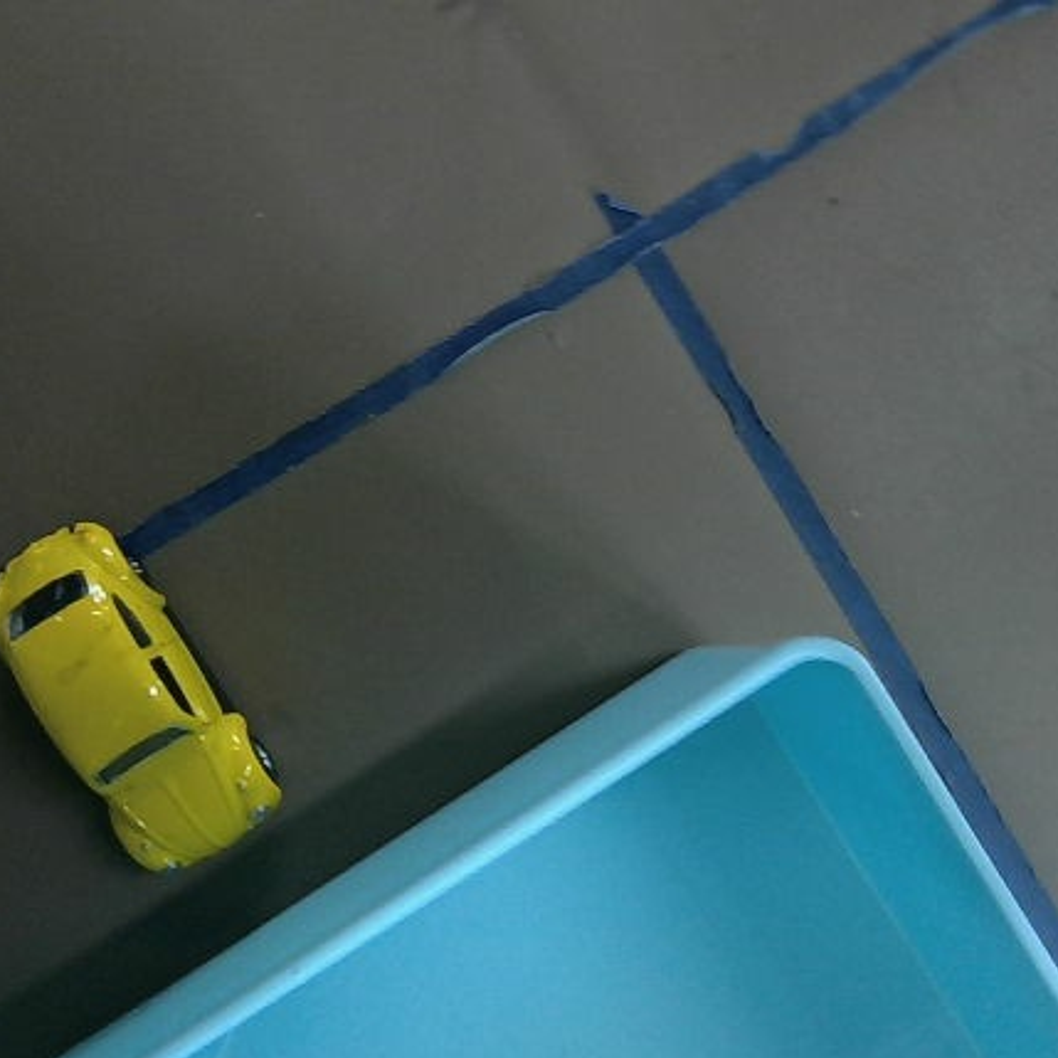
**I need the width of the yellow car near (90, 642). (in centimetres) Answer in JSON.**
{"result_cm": 4.6}

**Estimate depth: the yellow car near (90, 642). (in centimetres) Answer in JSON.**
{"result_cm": 31.4}

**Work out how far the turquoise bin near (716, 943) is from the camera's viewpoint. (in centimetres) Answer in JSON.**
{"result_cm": 35.8}

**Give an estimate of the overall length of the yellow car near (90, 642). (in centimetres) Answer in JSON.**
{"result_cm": 10.4}

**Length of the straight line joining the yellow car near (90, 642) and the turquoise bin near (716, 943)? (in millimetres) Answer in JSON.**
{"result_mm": 211}

